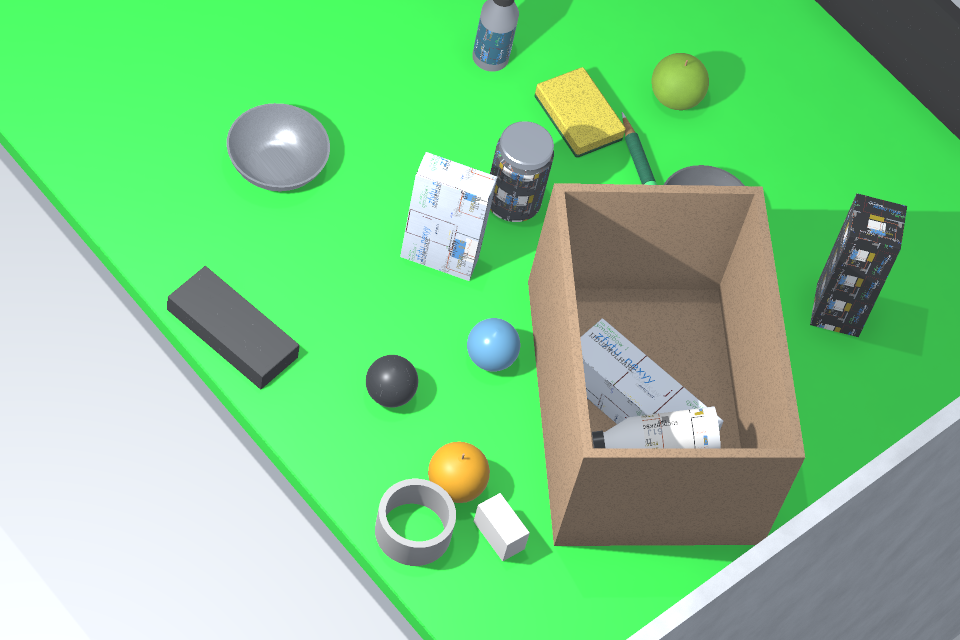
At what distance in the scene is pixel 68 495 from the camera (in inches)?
154.98

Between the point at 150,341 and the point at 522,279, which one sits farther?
the point at 150,341

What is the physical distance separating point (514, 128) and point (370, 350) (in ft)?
1.11

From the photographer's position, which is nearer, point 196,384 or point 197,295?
point 197,295

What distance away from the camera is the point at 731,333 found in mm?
3328

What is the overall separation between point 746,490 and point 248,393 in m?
0.62

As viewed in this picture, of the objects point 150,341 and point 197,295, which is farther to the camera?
point 150,341

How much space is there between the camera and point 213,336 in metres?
3.23

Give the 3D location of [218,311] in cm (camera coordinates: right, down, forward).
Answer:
(-32.3, -1.1, 324.8)

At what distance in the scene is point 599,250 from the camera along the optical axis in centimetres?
329.9

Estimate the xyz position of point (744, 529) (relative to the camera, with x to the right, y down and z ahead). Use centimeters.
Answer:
(31.9, 25.3, 317.1)

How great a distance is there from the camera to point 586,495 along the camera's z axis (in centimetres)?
306.6

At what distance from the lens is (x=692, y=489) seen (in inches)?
120.97

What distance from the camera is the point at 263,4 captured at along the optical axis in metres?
3.55

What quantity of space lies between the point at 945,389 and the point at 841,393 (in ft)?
0.46

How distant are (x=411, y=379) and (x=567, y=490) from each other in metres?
0.26

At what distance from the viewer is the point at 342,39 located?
11.615 ft

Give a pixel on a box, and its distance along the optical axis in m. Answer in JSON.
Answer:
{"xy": [858, 265], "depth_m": 3.263}
